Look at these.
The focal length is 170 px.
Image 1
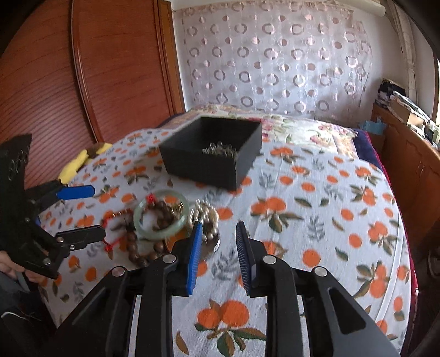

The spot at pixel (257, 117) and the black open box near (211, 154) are 111.2 centimeters apart.
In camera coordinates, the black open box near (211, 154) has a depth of 20.5 centimeters.
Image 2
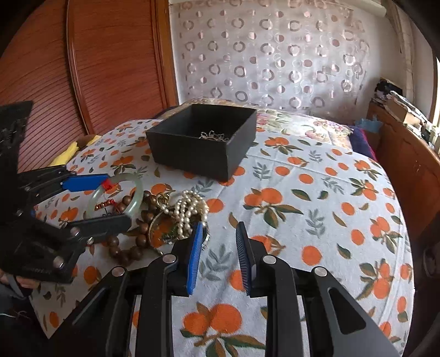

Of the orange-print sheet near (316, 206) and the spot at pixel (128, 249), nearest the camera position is the spot at pixel (128, 249).
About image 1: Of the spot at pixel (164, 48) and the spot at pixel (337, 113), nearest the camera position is the spot at pixel (164, 48).
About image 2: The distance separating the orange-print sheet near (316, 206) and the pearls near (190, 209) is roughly 14.3 centimeters.
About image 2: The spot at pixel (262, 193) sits 19.5 centimeters from the camera.
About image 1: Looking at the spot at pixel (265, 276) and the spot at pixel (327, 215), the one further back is the spot at pixel (327, 215).
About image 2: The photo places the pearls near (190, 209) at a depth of 16.4 centimeters.
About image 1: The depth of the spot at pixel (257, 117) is 117.1 centimeters.
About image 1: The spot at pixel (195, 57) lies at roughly 172.6 centimeters from the camera.
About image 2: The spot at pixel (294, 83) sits 153.4 centimeters from the camera.
